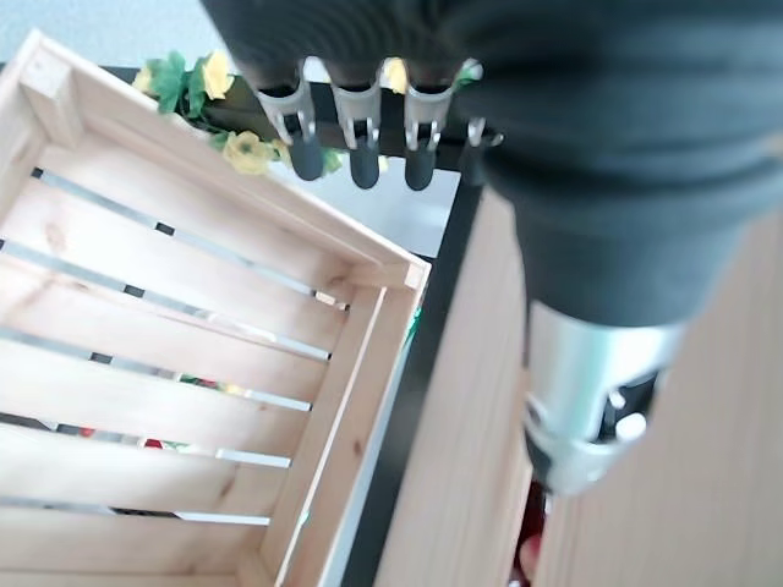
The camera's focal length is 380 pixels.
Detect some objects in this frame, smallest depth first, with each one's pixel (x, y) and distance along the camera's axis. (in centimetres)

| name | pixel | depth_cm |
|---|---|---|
| red object | [534, 521] | 12.0 |
| yellow flower garland | [142, 81] | 26.1 |
| yellow flower garland | [245, 151] | 28.9 |
| wooden slatted crate | [151, 287] | 37.2 |

